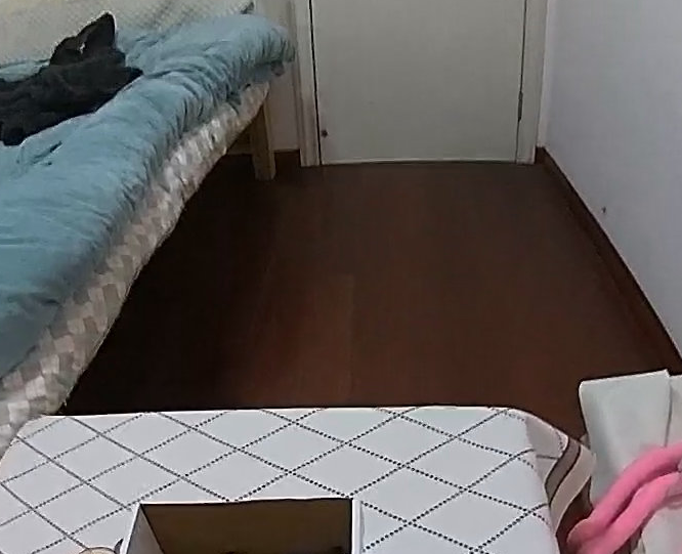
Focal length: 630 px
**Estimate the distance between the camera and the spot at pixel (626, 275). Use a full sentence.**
The distance from the camera to the spot at pixel (626, 275) is 5.1 feet.

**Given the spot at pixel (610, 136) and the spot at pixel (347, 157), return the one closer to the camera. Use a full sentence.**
Weighing the spot at pixel (610, 136) against the spot at pixel (347, 157) for camera distance, the nearer is the spot at pixel (610, 136).

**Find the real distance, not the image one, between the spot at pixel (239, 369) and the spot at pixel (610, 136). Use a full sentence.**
The 3D distance between the spot at pixel (239, 369) and the spot at pixel (610, 136) comes to 3.9 feet.

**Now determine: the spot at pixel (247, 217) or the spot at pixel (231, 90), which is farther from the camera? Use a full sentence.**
Comparing the spot at pixel (231, 90) and the spot at pixel (247, 217), the more distant object is the spot at pixel (247, 217).

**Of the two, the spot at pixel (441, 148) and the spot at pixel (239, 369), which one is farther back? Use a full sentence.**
Of the spot at pixel (441, 148) and the spot at pixel (239, 369), the one sitting further away is the spot at pixel (441, 148).

